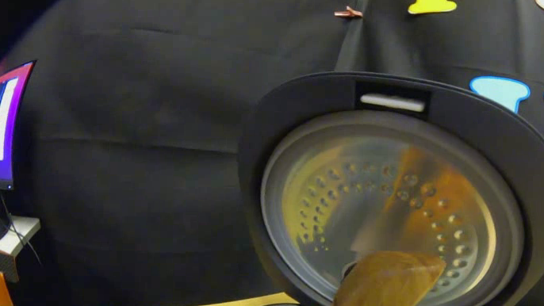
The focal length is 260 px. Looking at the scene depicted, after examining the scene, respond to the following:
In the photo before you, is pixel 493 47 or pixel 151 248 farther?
pixel 151 248

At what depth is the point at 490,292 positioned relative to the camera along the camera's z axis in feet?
0.314

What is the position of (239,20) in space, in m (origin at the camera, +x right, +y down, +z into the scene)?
(-0.158, -0.572, 0.838)

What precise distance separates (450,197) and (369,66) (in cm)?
76.1

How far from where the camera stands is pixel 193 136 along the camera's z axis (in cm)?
86.8

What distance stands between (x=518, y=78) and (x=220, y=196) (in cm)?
108.3

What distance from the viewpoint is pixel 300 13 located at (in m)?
0.918

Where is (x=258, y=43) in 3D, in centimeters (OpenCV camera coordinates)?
(-7.7, -47.7, 89.5)

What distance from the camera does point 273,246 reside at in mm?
239

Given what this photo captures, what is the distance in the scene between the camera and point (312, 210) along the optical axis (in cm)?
20.1

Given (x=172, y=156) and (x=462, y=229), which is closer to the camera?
(x=462, y=229)

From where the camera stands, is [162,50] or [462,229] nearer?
[462,229]

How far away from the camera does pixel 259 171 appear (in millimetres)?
214

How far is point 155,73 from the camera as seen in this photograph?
76.6cm

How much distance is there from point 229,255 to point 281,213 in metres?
0.890

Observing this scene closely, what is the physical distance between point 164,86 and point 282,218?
761mm

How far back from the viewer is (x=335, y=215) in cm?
18.5
